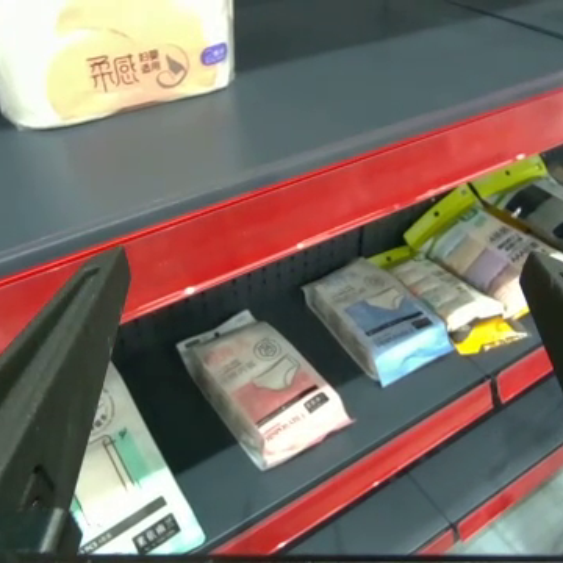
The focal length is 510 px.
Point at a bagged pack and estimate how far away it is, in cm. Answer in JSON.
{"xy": [276, 401], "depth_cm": 62.7}
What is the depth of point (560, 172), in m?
0.952
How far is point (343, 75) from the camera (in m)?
0.386
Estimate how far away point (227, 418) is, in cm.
64.9
